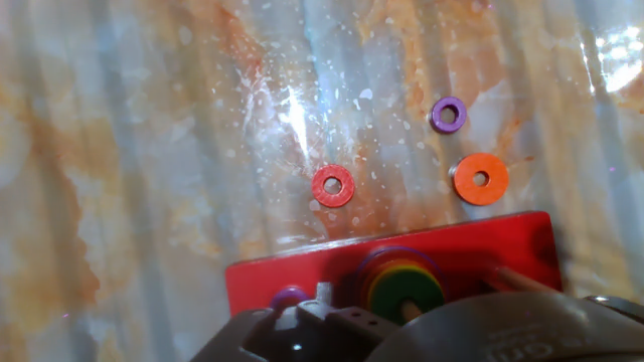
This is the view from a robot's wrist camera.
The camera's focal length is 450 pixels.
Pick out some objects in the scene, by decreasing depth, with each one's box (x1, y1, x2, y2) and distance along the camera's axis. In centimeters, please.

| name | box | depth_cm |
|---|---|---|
| red ring | [311, 165, 354, 208] | 25.7 |
| purple ring | [431, 97, 467, 134] | 25.7 |
| orange ring | [453, 153, 509, 205] | 25.5 |
| red wooden base | [225, 212, 561, 315] | 25.1 |
| purple ring | [270, 287, 310, 310] | 24.9 |
| green ring | [369, 269, 445, 325] | 21.1 |

